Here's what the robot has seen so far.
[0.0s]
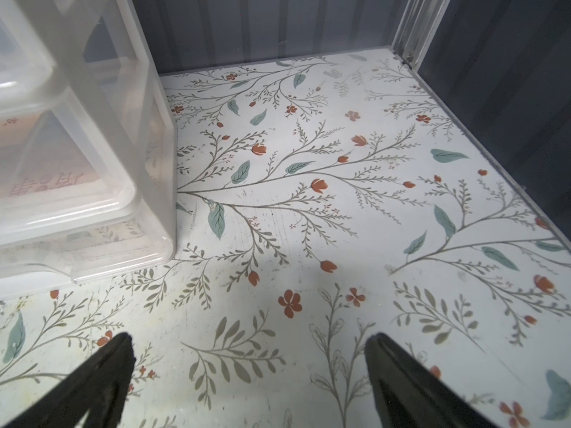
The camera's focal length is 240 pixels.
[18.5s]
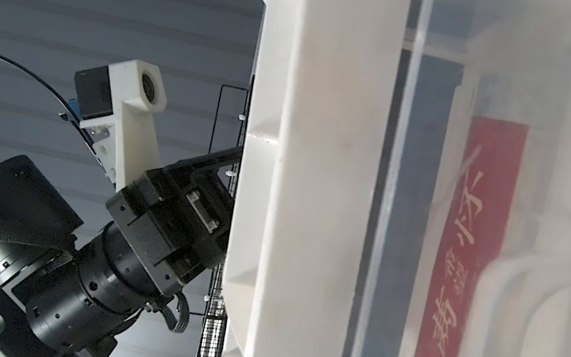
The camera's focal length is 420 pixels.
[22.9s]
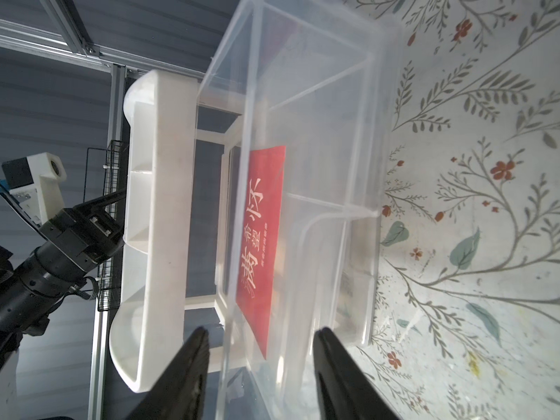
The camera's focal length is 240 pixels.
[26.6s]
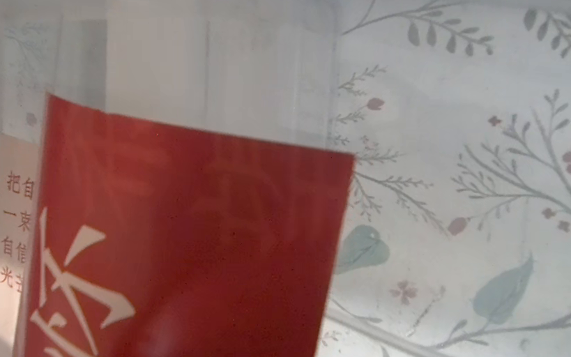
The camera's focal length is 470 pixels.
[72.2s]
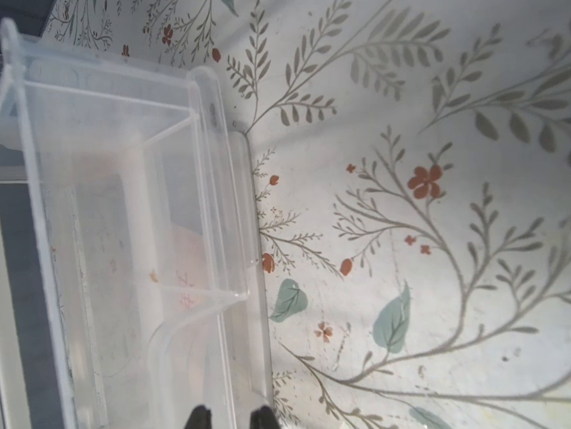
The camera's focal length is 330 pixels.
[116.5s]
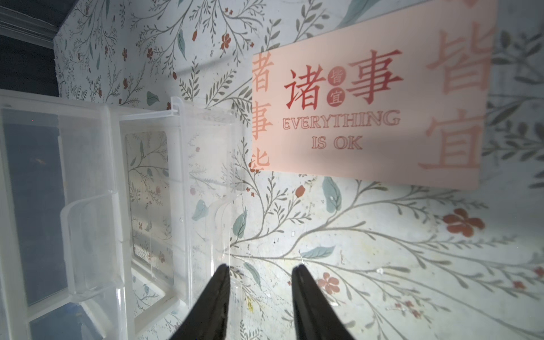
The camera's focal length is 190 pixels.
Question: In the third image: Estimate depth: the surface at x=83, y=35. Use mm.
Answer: 537 mm

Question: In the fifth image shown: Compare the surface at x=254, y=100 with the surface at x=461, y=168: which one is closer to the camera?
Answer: The surface at x=461, y=168

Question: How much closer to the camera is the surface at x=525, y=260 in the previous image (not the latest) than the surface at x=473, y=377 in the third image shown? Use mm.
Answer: 58 mm

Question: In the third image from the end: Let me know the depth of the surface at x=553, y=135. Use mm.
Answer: 211 mm

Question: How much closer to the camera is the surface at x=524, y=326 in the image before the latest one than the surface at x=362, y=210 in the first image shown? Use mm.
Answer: 89 mm

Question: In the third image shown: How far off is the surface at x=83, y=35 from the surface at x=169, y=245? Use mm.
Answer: 687 mm

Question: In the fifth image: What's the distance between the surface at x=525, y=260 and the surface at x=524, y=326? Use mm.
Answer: 22 mm

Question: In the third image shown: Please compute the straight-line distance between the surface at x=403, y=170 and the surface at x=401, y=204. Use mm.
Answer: 31 mm

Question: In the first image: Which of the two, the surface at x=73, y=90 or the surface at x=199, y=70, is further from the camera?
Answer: The surface at x=199, y=70

